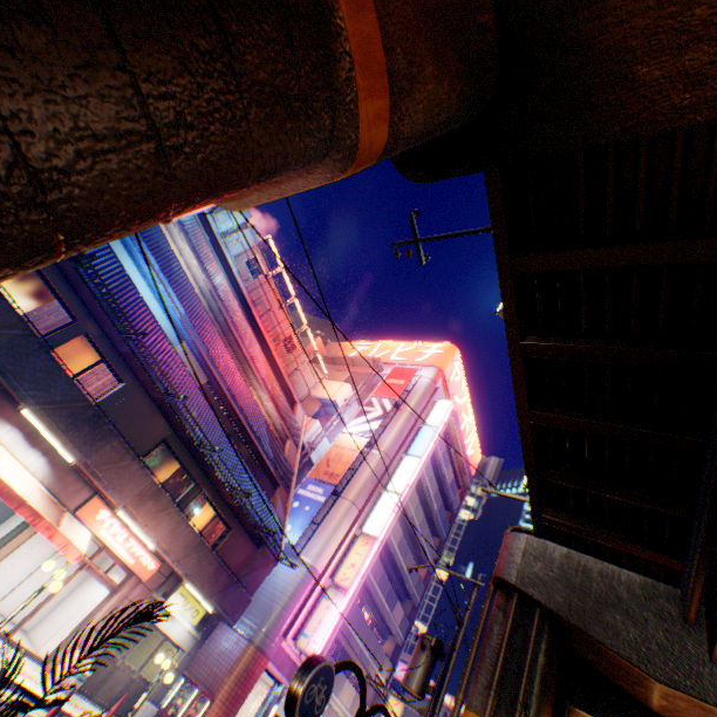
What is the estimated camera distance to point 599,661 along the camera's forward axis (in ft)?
27.6

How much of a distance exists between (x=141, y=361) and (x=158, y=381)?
3.23 feet

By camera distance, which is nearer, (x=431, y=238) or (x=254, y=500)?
(x=431, y=238)

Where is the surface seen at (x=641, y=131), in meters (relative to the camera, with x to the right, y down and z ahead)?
(2.43, -1.94, 3.21)

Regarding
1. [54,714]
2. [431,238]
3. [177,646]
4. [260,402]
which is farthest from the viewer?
[260,402]

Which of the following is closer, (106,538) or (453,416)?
(106,538)

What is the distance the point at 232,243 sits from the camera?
22599mm

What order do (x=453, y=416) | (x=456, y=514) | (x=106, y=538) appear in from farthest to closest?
(x=456, y=514), (x=453, y=416), (x=106, y=538)

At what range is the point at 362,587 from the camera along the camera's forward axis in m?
27.7

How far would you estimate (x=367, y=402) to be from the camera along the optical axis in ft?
104

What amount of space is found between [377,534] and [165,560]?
13.1 m

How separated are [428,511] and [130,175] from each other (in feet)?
125

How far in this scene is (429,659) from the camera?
1238cm

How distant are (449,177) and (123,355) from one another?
12966mm

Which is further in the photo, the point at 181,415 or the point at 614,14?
the point at 181,415

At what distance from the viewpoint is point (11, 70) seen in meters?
0.90

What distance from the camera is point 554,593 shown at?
29.5 ft

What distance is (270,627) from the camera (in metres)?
19.4

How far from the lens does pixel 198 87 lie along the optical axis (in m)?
1.29

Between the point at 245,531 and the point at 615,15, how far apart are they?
2010 cm

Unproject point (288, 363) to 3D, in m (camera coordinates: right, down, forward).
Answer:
(-5.11, 0.40, 27.66)

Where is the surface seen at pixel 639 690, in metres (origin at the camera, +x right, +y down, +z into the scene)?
(5.91, 6.99, 7.90)

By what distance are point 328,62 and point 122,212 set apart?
1.27m
